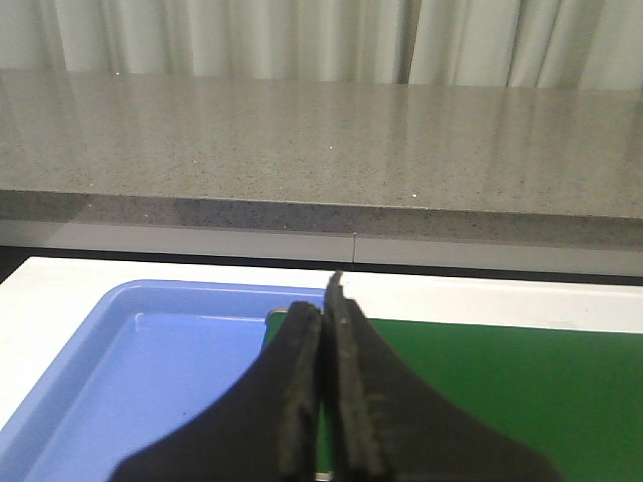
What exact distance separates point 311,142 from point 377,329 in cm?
41.1

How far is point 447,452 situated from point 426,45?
1.124 m

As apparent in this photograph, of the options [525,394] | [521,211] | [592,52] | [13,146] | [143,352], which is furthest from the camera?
[592,52]

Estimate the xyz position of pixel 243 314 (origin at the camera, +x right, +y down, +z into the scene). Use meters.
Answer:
(-0.084, 0.103, 0.526)

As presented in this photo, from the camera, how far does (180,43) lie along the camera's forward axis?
1.118m

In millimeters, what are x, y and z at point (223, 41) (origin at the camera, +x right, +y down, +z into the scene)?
(-223, -399, 1115)

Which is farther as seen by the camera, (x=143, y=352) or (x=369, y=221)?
(x=369, y=221)

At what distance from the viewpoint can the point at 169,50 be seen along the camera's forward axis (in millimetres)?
1141

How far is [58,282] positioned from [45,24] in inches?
31.82

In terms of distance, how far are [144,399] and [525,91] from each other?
0.981 meters

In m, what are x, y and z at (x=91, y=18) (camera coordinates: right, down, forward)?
(-0.512, -0.444, 1.103)

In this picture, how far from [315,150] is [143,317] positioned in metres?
0.346

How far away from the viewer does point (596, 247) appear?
0.580 metres

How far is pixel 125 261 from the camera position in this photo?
2.035 feet

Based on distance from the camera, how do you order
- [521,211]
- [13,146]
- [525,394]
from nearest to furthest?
[525,394], [521,211], [13,146]

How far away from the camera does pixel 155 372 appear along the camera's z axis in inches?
18.03

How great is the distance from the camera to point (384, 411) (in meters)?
0.069

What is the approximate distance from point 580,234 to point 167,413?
1.559 ft

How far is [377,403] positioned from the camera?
0.232ft

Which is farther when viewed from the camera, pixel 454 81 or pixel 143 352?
pixel 454 81

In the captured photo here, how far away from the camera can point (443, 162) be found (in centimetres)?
70.3

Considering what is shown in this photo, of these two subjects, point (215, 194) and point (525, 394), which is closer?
point (525, 394)

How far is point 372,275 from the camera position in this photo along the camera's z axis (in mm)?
616
